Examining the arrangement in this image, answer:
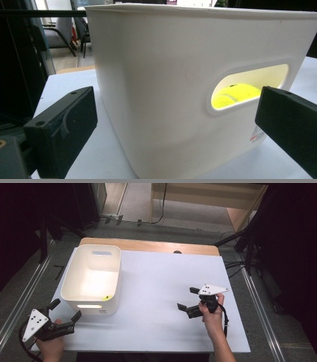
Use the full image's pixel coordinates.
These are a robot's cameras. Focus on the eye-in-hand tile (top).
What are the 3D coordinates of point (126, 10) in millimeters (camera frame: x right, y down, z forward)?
(-15, -38, 78)

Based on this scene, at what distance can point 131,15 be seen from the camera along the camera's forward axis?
3.06 inches

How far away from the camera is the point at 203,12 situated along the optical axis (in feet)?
0.251

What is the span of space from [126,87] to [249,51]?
0.275ft

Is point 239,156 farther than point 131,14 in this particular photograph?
Yes

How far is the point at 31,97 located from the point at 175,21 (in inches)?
54.85

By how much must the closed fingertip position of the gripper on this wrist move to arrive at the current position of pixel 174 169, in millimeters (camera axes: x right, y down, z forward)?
(4, 59, 20)

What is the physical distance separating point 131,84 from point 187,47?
3.9cm

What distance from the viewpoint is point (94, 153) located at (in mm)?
197

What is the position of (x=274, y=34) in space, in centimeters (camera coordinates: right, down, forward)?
(8.0, -3.8, 11.1)

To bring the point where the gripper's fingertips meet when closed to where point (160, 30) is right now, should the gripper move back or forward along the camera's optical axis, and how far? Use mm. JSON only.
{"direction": "back", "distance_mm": 37}

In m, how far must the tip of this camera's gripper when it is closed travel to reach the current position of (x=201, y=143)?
0.049

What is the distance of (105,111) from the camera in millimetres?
271

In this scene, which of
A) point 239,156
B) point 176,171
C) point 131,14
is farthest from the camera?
point 239,156

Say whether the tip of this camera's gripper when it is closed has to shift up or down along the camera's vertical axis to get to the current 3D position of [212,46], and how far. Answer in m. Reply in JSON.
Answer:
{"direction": "up", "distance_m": 0.031}

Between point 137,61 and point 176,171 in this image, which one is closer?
point 137,61

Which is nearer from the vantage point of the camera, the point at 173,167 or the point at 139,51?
the point at 139,51

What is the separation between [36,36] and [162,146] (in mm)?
1417

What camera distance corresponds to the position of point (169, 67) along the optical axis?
0.279 ft

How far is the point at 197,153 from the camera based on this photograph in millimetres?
137

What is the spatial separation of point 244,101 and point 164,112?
0.077 metres

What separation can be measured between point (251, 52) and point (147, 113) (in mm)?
80

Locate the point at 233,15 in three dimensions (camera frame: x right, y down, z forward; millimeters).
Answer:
(41, -40, 88)

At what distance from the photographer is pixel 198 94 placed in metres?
0.103

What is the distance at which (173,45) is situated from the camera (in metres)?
0.081

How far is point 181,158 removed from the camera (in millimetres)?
129

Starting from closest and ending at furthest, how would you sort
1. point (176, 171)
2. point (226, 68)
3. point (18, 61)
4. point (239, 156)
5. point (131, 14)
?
point (131, 14) < point (226, 68) < point (176, 171) < point (239, 156) < point (18, 61)
